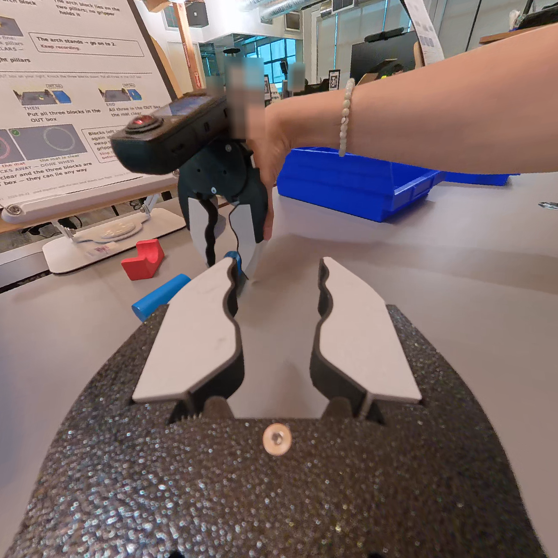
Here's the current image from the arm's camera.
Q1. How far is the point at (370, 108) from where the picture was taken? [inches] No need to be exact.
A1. 9 in.

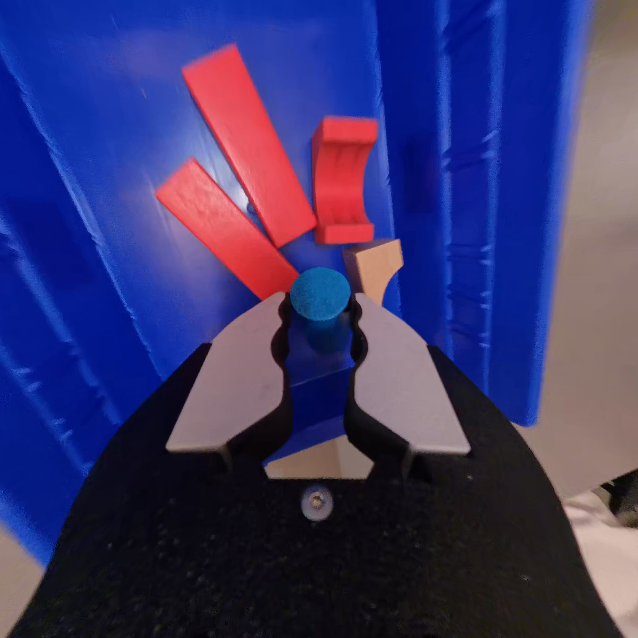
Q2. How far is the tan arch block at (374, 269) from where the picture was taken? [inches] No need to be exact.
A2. 7 in.

